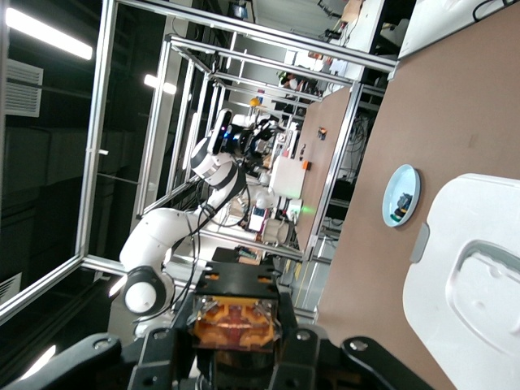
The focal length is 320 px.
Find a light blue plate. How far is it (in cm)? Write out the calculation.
Location: (405, 182)
Opposite edges: (389, 226), (413, 167)
Apparent size = sqrt((413 - 389)^2 + (226 - 167)^2) = 64 px
True size ≈ 18.1 cm
Distance from the camera = focal length * true size / apparent size = 320 * 18.1 / 64 = 90.5 cm
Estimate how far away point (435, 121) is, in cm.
84.6
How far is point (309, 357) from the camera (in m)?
0.103
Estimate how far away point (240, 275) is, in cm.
14.3
